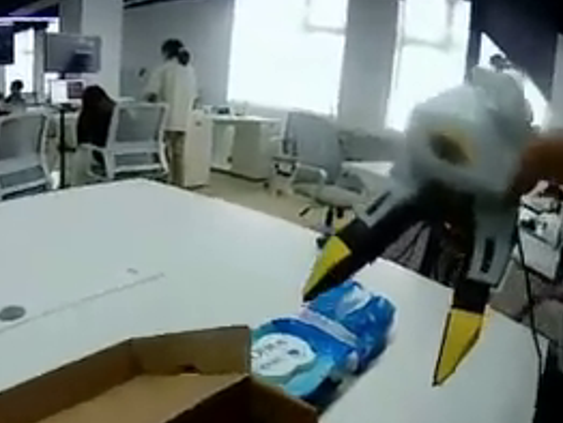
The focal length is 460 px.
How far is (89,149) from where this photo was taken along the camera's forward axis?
3057 mm

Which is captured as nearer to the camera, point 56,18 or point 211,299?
point 211,299

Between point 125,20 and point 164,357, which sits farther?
point 125,20

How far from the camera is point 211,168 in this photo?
5211 mm

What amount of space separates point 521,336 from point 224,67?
17.547 feet

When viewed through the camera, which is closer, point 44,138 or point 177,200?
point 177,200

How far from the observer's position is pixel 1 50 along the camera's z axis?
2718mm

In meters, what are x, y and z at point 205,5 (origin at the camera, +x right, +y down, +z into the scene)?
(-0.815, -2.830, 5.622)

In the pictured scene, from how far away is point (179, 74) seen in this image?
348.3 centimetres

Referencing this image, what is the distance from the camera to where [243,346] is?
0.343 metres

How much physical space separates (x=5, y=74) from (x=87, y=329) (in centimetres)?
591.3

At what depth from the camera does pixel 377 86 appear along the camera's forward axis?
4717 mm

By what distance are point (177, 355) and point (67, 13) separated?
6375 mm

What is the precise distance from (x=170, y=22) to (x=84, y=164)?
3.568 meters

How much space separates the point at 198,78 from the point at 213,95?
0.348 m

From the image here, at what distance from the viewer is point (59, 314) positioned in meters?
0.522

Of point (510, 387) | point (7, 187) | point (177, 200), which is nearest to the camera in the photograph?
point (510, 387)

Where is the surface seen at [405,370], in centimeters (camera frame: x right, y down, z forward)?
(16.4, 18.9, 53.9)

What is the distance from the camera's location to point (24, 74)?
208.11 inches

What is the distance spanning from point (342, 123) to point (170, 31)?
8.997ft

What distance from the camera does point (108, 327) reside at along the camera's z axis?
513mm

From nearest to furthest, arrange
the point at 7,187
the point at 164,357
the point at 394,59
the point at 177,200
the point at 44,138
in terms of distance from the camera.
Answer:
the point at 164,357 → the point at 177,200 → the point at 7,187 → the point at 44,138 → the point at 394,59

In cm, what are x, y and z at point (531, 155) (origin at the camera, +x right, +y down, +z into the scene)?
(17.4, -5.1, 28.1)
